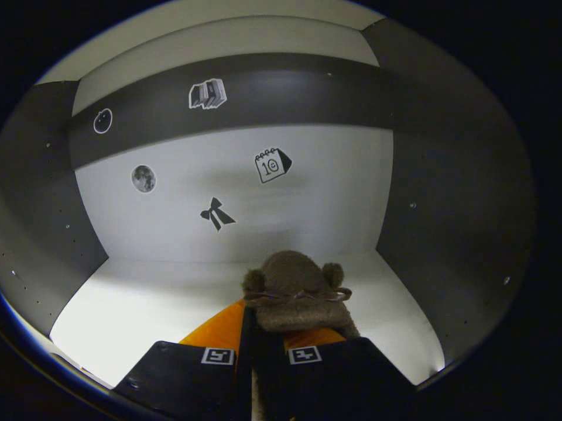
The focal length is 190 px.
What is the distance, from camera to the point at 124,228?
0.727 feet

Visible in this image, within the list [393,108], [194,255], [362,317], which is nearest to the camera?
[362,317]

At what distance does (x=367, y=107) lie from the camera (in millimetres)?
189

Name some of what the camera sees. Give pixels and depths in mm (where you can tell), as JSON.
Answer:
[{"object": "brown fuzzy shoe", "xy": [296, 296], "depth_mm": 111}, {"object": "dark side wall", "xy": [445, 234]}, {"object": "back panel", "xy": [328, 199], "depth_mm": 237}]

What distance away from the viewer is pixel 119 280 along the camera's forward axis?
0.191 metres

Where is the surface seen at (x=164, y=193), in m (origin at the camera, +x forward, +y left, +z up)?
(0.210, 0.152, 0.026)

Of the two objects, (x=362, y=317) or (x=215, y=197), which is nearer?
(x=362, y=317)

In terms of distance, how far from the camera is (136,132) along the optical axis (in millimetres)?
170

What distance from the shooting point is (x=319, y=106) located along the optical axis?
18.7cm

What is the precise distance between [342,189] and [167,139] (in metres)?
0.233

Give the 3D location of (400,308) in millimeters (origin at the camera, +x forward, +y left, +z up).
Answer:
(157, -145, -126)

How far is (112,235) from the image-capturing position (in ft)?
0.735

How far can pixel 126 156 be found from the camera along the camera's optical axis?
7.07 inches

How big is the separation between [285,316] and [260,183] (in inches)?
6.64

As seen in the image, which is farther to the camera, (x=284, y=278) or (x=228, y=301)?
(x=228, y=301)

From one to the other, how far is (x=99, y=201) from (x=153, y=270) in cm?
16.1

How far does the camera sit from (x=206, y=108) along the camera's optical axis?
0.175 metres

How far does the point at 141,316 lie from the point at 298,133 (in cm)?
31.2
